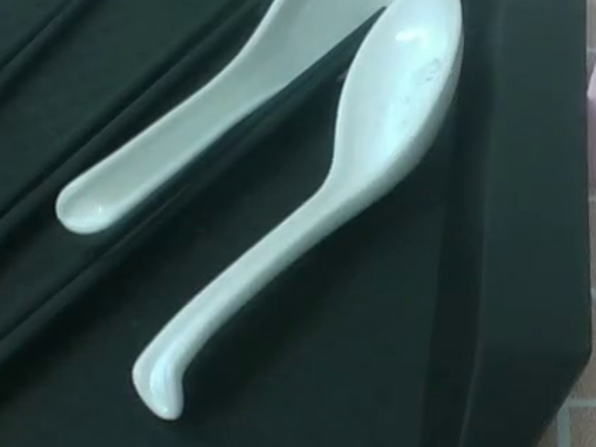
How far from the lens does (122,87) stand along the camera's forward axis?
466 millimetres

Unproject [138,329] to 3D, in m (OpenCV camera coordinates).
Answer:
(-0.047, 0.031, 0.375)

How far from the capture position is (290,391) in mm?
351

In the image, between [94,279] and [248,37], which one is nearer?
[94,279]

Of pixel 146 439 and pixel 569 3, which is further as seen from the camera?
pixel 569 3

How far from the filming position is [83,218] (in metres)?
0.40

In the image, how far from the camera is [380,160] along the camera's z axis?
38.7 centimetres

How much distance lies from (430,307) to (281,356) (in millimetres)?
46

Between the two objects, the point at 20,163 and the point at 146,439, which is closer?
the point at 146,439

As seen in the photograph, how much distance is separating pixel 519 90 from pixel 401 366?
0.328 ft

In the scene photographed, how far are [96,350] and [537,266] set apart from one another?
13.0cm

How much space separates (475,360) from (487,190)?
0.226 feet

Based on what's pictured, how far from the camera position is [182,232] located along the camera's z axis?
16.12 inches

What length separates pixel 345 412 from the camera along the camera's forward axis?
0.34m

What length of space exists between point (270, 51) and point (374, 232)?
9.0 cm

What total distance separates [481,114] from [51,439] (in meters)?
0.17

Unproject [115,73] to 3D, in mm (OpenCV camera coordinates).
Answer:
(-67, -55, 476)

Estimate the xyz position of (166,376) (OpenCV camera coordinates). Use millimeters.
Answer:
(-34, 40, 332)

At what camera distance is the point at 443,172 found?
1.376 feet

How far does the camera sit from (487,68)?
432mm

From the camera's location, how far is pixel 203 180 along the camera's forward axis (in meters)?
0.42
